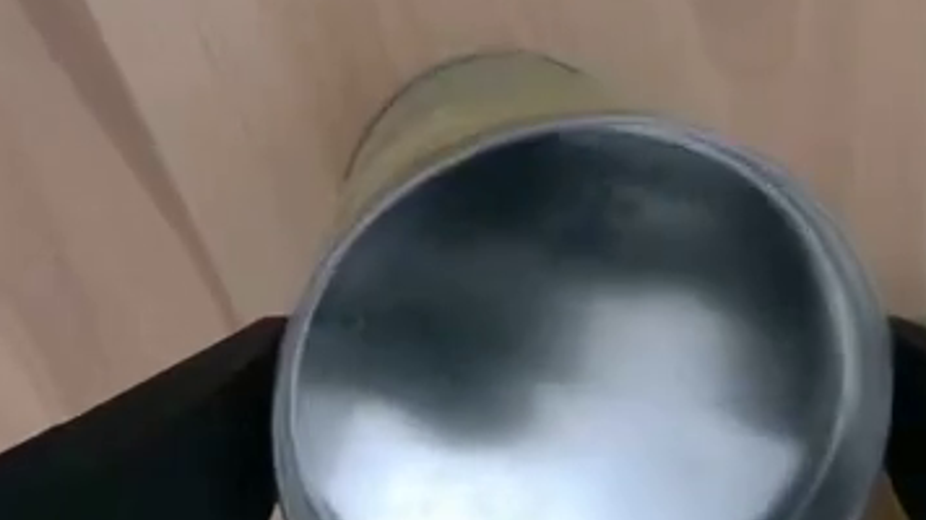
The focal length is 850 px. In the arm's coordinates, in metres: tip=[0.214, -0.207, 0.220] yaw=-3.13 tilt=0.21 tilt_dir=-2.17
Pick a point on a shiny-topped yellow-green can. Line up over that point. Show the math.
Shiny-topped yellow-green can: at (583, 391)
Going straight down, the gripper lands at: (594, 345)
Offset right in the picture ≈ -0.004 m
Offset up in the picture ≈ 0.000 m
Picture right, in the arm's axes = (cos(yaw), sin(yaw)) = (cos(-3.13), sin(-3.13)) = (-1.000, -0.012)
Picture up, in the arm's axes = (-sin(yaw), cos(yaw)) = (0.012, -1.000)
Move = offset right × picture right + offset up × picture up = -0.004 × (-1.000, -0.012) + 0.000 × (0.012, -1.000) = (0.004, 0.000) m
New position = tip + move = (0.214, -0.207) + (0.004, 0.000) = (0.218, -0.207) m
Length of the move = √(0.004² + 0.000²) = 0.004 m
Lined up to begin with (within 0.02 m)? 0.004 < 0.02, so yes
